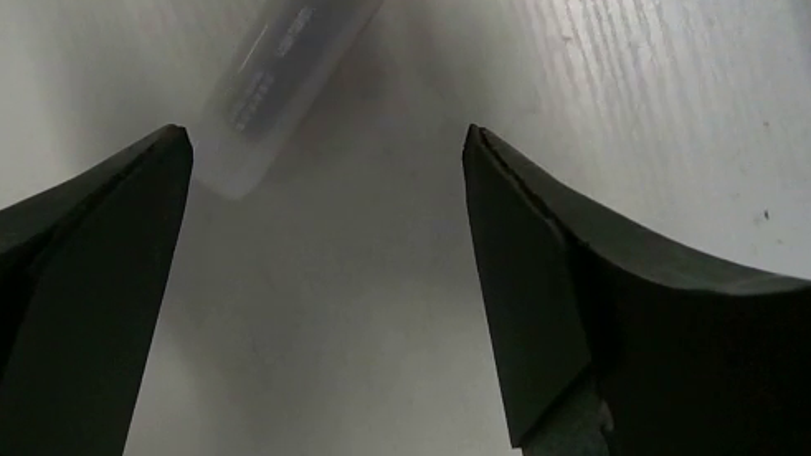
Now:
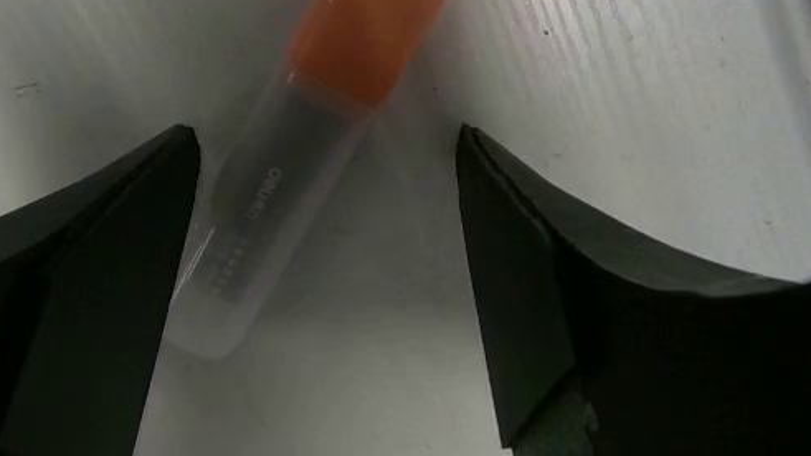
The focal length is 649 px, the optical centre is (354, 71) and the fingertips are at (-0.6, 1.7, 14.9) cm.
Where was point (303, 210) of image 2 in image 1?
[326, 57]
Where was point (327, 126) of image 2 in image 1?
out of view
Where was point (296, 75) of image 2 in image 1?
out of view
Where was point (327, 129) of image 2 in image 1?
out of view
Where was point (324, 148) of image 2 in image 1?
out of view
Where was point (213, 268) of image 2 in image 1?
[240, 104]
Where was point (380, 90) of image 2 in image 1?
out of view
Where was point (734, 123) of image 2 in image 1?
[736, 18]
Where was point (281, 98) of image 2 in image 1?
out of view
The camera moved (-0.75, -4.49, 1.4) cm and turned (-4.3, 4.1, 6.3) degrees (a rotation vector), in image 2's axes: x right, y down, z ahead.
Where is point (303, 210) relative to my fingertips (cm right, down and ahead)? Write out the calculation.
In image 1: (326, 57)
Lens distortion: small
With the camera's turn undone = (326, 57) rotated by (4.3, -4.1, -6.3) degrees = (275, 14)
Shift in y = 14 - 210 = -196 px
Pixels from centre = 14 - 71 = -57 px
Depth = (focal length × move down - pixels from centre × move ahead) / shift = (649 × (-4.49) - (-57) × 1.4) / (-196) = (-2914.01 - (-79.8)) / (-196) = -2834.21 / (-196) = 14.5 cm
Right of the camera = (x - centre x) × depth / focal length = (303 - 354) × 14.5 / 649 = -1.1 cm
Down from the camera = (y - centre y) × depth / focal length = (210 - 71) × 14.5 / 649 = 3.1 cm
From the fingertips = (right, down, depth) - fingertips = (-1.1, 3.1, 14.5) - (-0.6, 1.7, 14.9) = (-0.5, 1.4, -0.4) cm
Between the fingers? yes
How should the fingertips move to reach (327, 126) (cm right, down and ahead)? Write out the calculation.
In image 1: out of view, so can't triangulate
Depth by eye ≈ 13.3 cm
Right of the camera = (x - centre x) × depth / focal length = (327 - 354) × 13.3 / 649 = -0.6 cm
Down from the camera = (y - centre y) × depth / focal length = (126 - 71) × 13.3 / 649 = 1.1 cm
From the fingertips = (right, down, depth) - fingertips = (-0.6, 1.1, 13.3) - (-0.6, 1.7, 14.9) = (0.0, -0.6, -1.6) cm
Between the fingers? maybe
